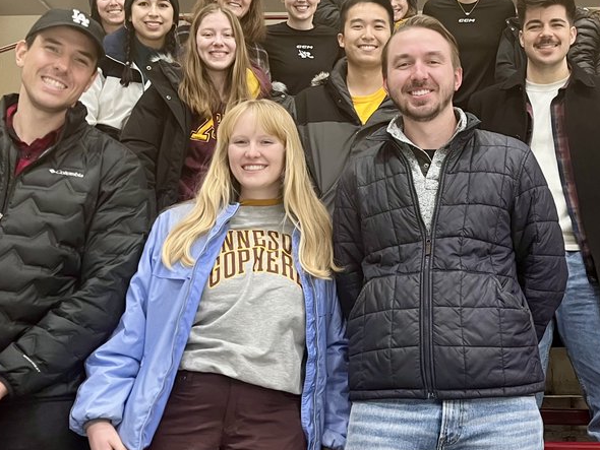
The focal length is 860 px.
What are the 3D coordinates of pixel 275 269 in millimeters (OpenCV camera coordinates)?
(-58, 107, 2136)

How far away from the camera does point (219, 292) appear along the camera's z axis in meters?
2.12

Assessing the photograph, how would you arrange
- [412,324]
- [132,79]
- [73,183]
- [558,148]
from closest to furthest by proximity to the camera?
[412,324]
[73,183]
[558,148]
[132,79]

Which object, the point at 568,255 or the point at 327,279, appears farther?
the point at 568,255

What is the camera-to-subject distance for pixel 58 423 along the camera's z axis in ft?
6.95

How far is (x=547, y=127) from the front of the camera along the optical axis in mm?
2686

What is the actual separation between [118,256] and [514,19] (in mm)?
2373

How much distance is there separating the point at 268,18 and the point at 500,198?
565cm

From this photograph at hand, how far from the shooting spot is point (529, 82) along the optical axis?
2792mm

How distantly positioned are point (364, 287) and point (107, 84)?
1.72 m

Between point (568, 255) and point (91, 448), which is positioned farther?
point (568, 255)

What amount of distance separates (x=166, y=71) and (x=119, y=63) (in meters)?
0.42

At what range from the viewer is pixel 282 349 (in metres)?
2.06

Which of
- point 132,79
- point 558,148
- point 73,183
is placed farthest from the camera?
point 132,79

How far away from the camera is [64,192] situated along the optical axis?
2.21m

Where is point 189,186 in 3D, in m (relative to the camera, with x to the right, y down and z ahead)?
(-0.35, -0.13, 2.81)

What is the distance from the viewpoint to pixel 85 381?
2112 millimetres

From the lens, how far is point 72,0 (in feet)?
40.0

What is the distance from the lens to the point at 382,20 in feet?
9.75

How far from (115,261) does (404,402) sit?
31.5 inches

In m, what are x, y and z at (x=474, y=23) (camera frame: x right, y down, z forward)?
(0.79, -0.92, 3.81)

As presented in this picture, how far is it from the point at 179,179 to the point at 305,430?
107 cm

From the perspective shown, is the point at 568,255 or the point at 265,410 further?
the point at 568,255
